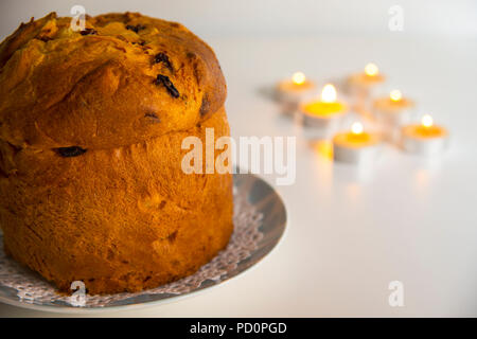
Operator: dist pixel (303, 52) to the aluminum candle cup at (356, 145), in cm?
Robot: 25.3cm
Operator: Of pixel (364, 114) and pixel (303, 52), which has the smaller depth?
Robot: pixel (364, 114)
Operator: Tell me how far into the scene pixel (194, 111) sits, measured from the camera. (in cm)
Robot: 60.8cm
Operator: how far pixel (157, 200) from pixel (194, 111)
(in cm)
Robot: 6.1cm
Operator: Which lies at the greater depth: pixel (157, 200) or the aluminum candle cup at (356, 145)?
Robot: the aluminum candle cup at (356, 145)
